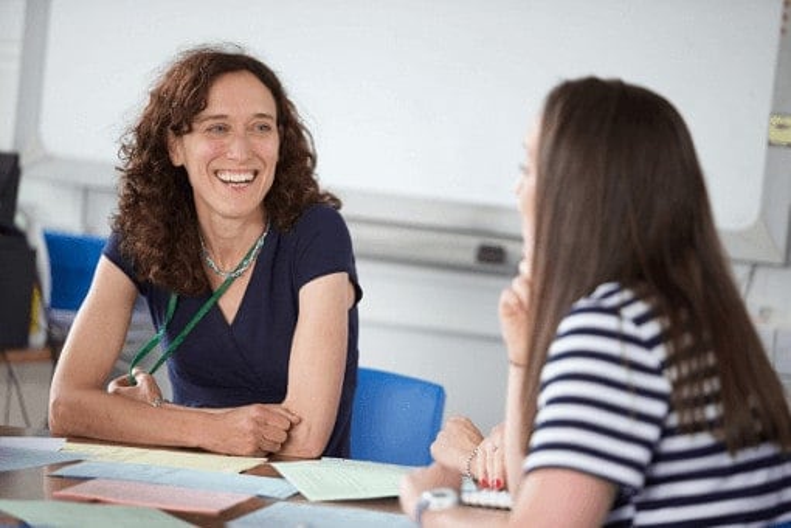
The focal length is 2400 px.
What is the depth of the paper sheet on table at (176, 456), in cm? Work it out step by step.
Opposite edges: (61, 449), (260, 466)
True size ≈ 22.7 cm
Apparent size = √((260 − 61)² + (466 − 449)²) = 200 px
Distance = focal length × true size / apparent size = 2400 × 22.7 / 200 = 272.4 cm
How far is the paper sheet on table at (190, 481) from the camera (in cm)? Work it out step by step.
Opposite edges: (61, 467), (297, 492)
True size ≈ 25.7 cm
Apparent size = √((297 − 61)² + (492 − 467)²) = 237 px
Distance = focal length × true size / apparent size = 2400 × 25.7 / 237 = 260.3 cm
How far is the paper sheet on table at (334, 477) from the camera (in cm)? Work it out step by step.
Opposite edges: (274, 469), (414, 469)
True size ≈ 15.4 cm
Apparent size = 414 − 274 = 140 px
Distance = focal length × true size / apparent size = 2400 × 15.4 / 140 = 264.0 cm
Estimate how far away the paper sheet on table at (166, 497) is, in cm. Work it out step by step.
Opposite edges: (54, 493), (254, 497)
True size ≈ 20.8 cm
Apparent size = √((254 − 54)² + (497 − 493)²) = 200 px
Distance = focal length × true size / apparent size = 2400 × 20.8 / 200 = 249.6 cm
